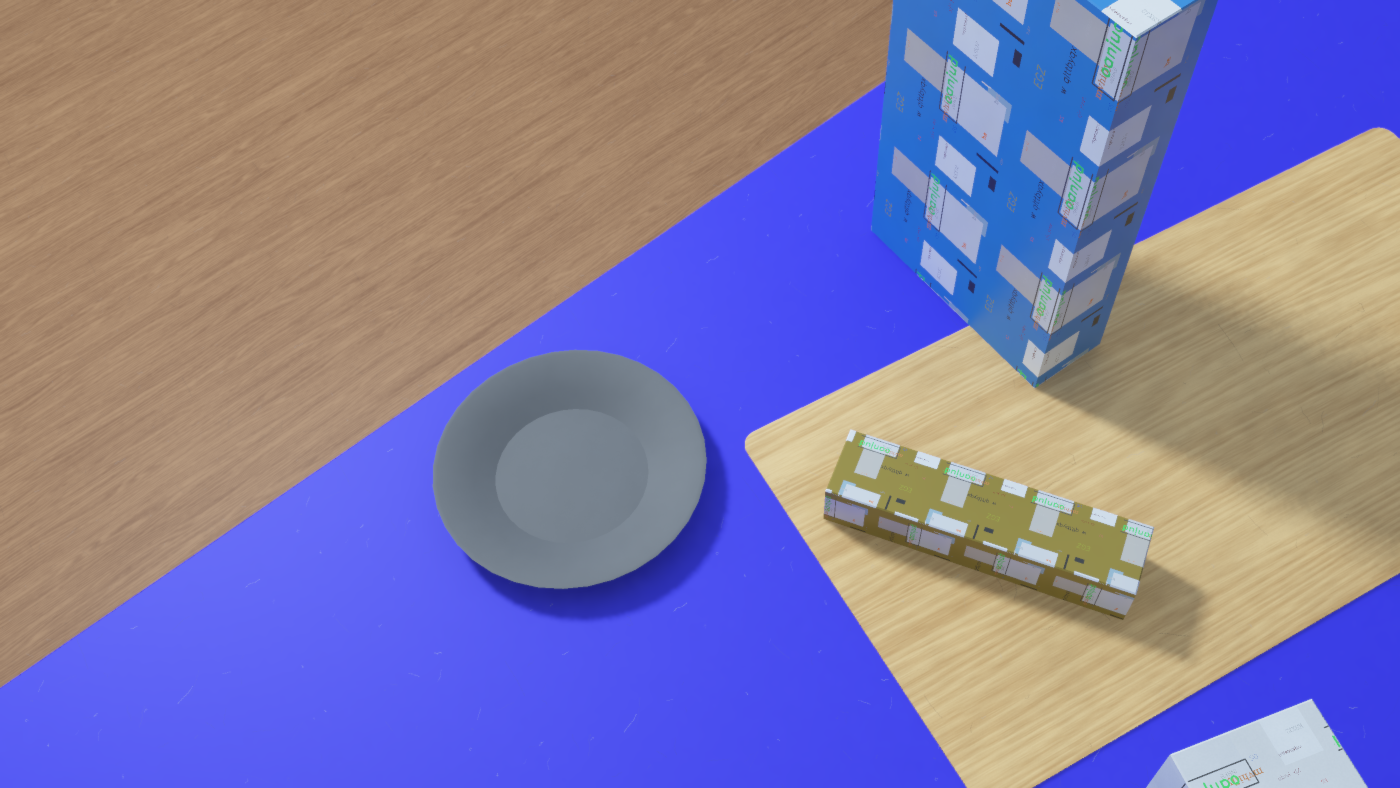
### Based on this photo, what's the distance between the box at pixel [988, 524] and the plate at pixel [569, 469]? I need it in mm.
About 272 millimetres

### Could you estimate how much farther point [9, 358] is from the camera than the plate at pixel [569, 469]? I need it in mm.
About 1083 millimetres

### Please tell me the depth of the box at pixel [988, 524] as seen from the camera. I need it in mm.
About 871 millimetres

